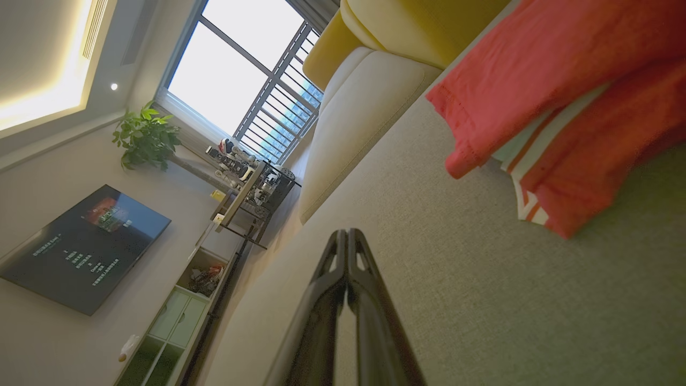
Point to the garment, then give the depth in meters. -> 568,102, 0.12 metres
